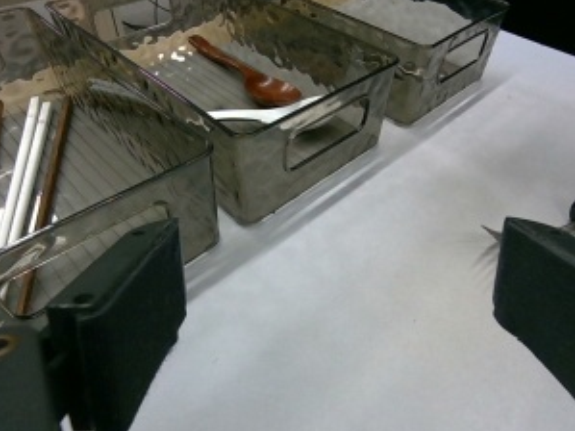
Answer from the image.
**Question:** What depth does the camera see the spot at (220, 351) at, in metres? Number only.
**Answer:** 0.227

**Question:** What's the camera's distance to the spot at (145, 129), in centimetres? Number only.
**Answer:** 29.6

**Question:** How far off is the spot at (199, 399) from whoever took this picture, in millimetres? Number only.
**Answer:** 209

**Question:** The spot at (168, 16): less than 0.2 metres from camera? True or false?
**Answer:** false

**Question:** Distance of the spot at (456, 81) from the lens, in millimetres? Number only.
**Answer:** 396

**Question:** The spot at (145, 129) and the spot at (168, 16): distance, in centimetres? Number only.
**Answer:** 20.6

